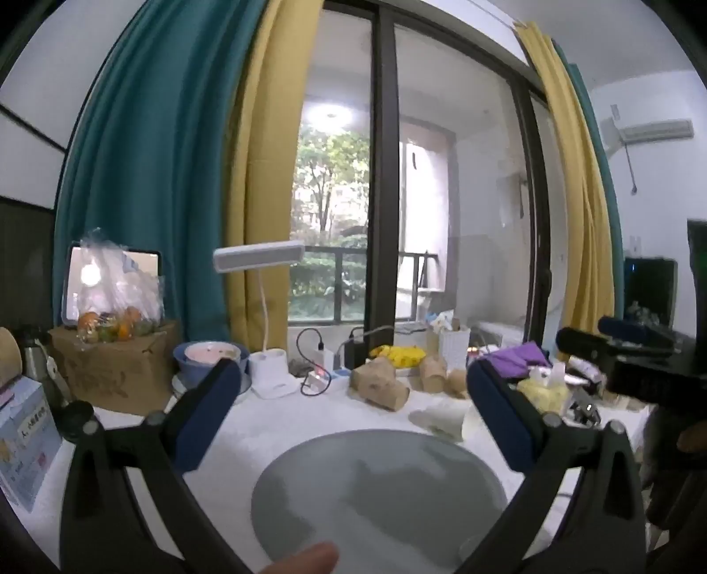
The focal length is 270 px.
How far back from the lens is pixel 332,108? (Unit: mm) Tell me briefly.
About 702 millimetres.

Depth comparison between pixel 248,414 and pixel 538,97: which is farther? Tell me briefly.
Pixel 538,97 is more distant.

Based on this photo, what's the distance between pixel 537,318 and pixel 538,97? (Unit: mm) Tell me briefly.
I'd say 1282 millimetres.

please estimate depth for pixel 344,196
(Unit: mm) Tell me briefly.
Close to 753 millimetres.

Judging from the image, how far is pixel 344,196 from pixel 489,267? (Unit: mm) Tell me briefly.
The distance is about 641 millimetres.

